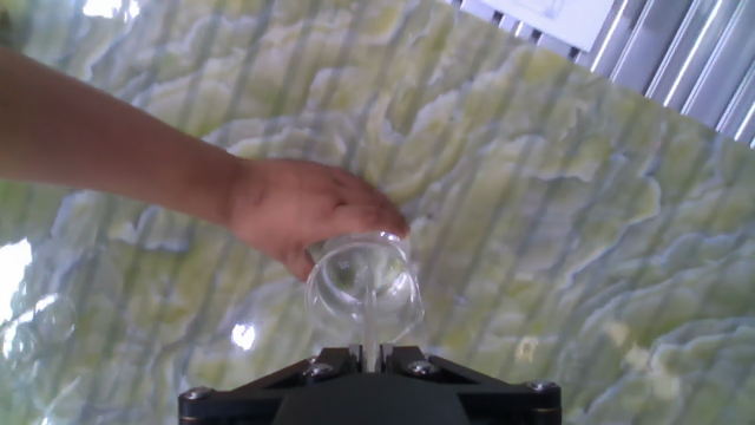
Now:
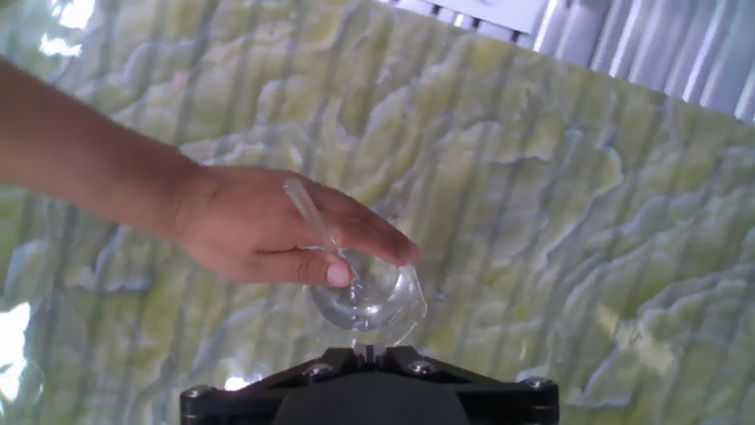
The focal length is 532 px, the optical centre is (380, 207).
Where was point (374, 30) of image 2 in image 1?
[433, 29]
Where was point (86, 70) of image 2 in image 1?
[148, 36]
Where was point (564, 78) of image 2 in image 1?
[617, 101]
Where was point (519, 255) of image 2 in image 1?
[544, 271]
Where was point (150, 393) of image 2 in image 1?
[174, 349]
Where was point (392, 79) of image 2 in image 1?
[444, 81]
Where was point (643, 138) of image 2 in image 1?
[689, 173]
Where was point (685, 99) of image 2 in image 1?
[736, 139]
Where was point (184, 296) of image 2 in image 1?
[216, 263]
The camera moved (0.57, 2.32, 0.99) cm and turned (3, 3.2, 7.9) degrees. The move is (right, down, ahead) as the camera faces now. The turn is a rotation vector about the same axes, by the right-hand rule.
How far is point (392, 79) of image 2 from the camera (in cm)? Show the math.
Same point in image 1: (444, 81)
Lens distortion: small
With the camera's turn undone = (444, 81) rotated by (-3, -3.2, -7.9) degrees = (398, 105)
Shift in y = 105 - 79 = 26 px
Pixels from centre = 105 - 207 = -102 px
Depth = (focal length * move down - pixels from centre * move ahead) / shift = (532 * 2.32 - (-102) * 0.99) / 26 = (1234.24 - (-100.98)) / 26 = 1335.22 / 26 = 51.4 cm
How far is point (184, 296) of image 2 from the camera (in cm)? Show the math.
Same point in image 1: (216, 263)
Lens distortion: small
With the camera's turn undone = (216, 263) rotated by (-3, -3.2, -7.9) degrees = (193, 317)
Shift in y = 317 - 296 = 21 px
Pixels from centre = 317 - 207 = 110 px
Depth = (focal length * move down - pixels from centre * move ahead) / shift = (532 * 2.32 - 110 * 0.99) / 21 = (1234.24 - 108.9) / 21 = 1125.34 / 21 = 53.6 cm
